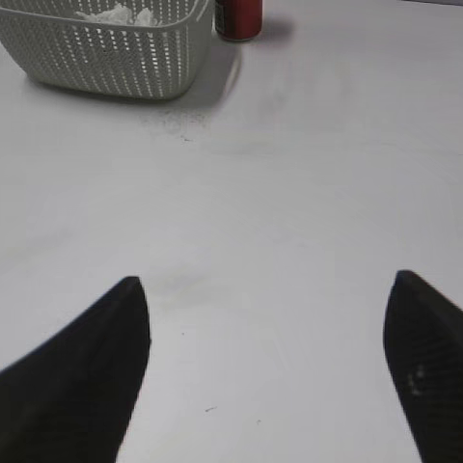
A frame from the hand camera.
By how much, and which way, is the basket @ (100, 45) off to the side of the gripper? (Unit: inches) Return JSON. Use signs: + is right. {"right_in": -5.4}
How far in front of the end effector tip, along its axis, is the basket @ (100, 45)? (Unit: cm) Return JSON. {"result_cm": 33.3}
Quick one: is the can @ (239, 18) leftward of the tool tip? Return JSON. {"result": true}
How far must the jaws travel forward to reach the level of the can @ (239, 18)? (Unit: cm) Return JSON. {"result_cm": 43.2}
